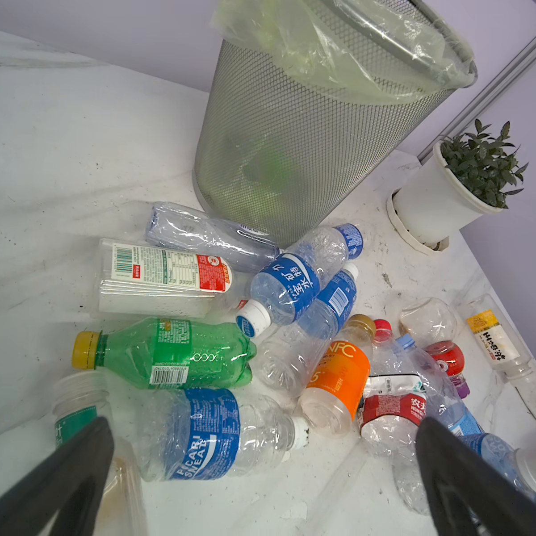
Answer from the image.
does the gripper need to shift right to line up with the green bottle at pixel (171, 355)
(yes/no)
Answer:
No.
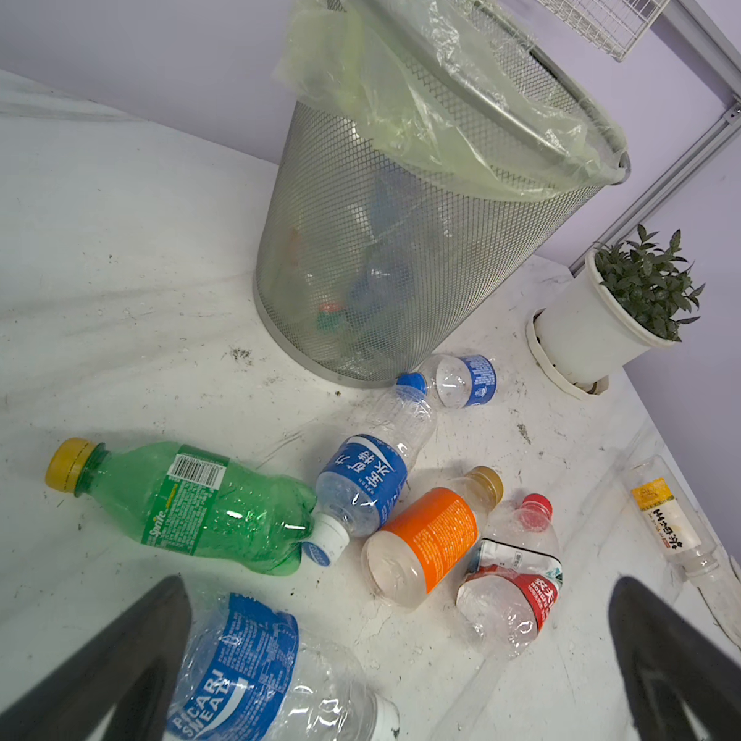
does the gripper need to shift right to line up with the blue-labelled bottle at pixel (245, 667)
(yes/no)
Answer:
No.
